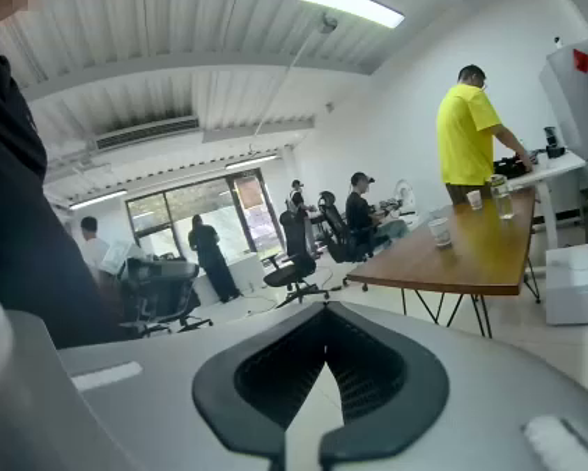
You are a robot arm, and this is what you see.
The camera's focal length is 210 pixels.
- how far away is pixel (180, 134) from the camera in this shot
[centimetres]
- It's 248.0 centimetres away.
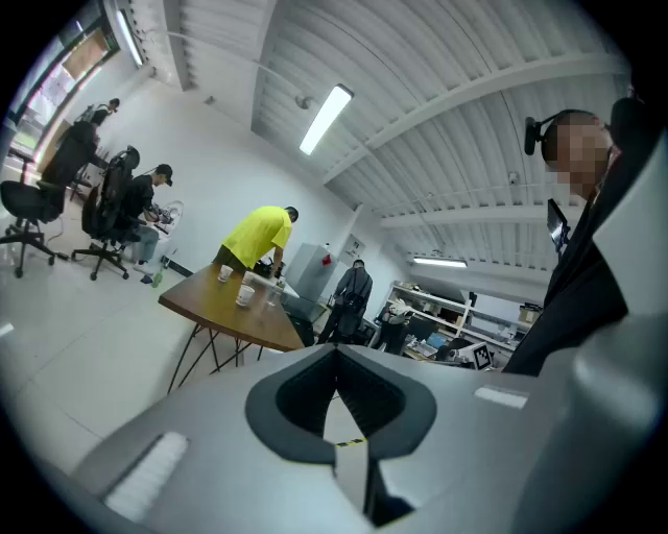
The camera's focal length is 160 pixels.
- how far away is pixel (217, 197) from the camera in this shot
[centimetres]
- It's 209.6 centimetres away.
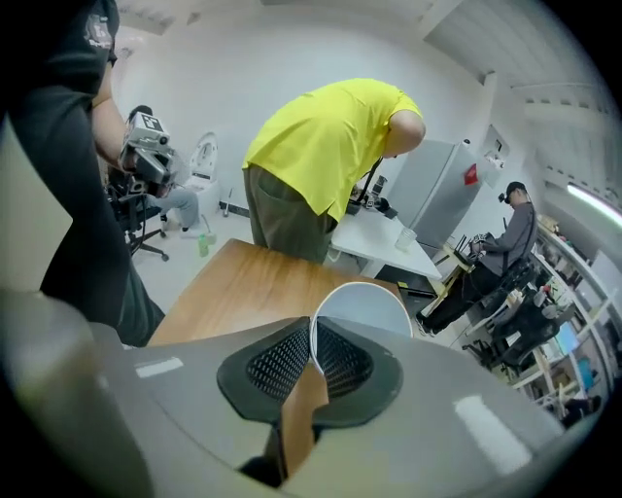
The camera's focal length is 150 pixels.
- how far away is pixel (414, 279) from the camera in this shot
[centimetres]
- It's 95.8 centimetres away.
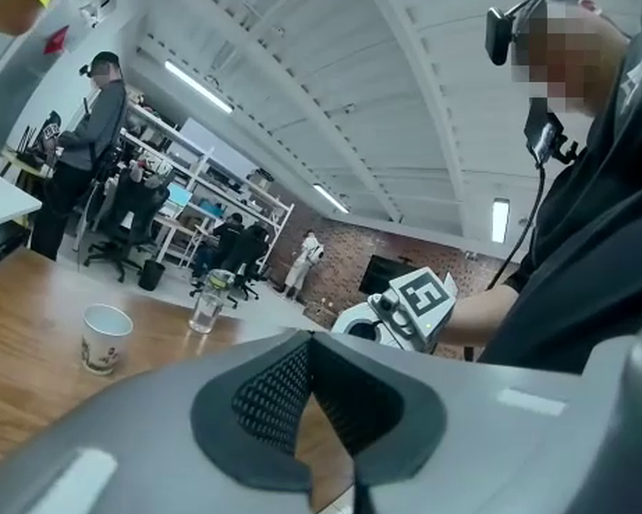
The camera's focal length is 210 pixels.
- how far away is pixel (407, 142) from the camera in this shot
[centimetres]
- It's 232.1 centimetres away.
